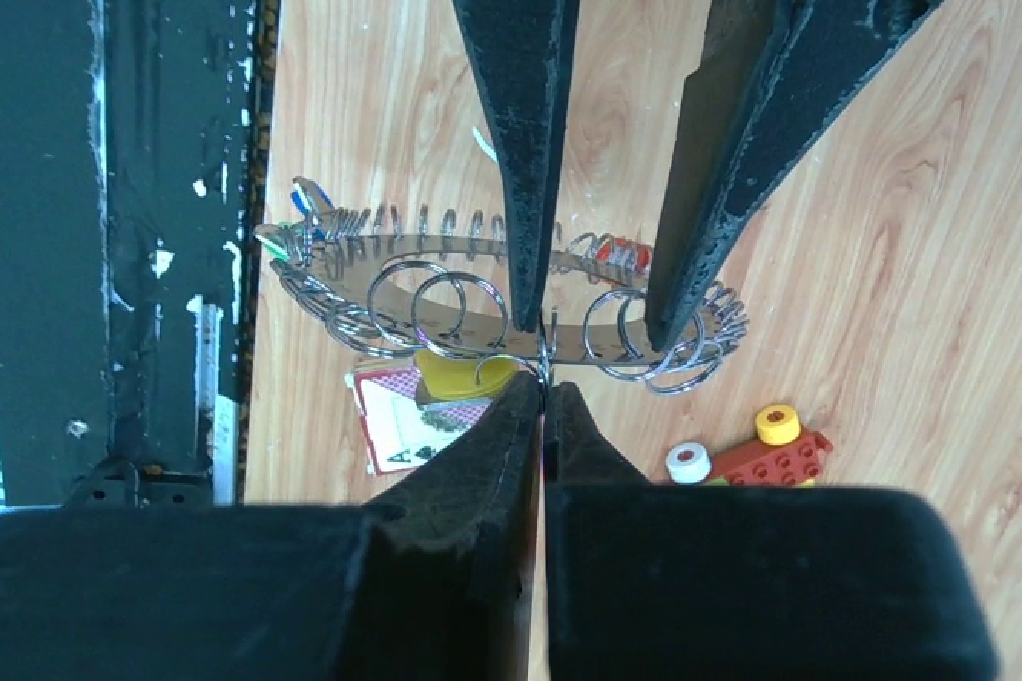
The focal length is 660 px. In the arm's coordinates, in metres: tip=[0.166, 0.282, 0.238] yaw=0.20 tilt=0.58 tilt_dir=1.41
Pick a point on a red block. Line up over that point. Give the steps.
Red block: at (760, 465)
Going straight down, the gripper lands at: (468, 210)
Error right in the picture ≈ 0.172 m
Error up in the picture ≈ -0.165 m
Picture right, in the arm's axes = (cos(yaw), sin(yaw)) = (cos(0.20), sin(0.20)) = (0.980, 0.199)
Picture up, in the arm's axes = (-sin(yaw), cos(yaw)) = (-0.199, 0.980)
Move = error right * picture right + error up * picture up = 0.172 * (0.980, 0.199) + (-0.165) * (-0.199, 0.980) = (0.201, -0.127) m
Target = tip + move = (0.166, 0.282) + (0.201, -0.127) = (0.367, 0.155) m
Length of the move = sqrt(0.201^2 + (-0.127)^2) = 0.238 m
Lined up already (within 0.02 m)? 0.238 >= 0.02, so no
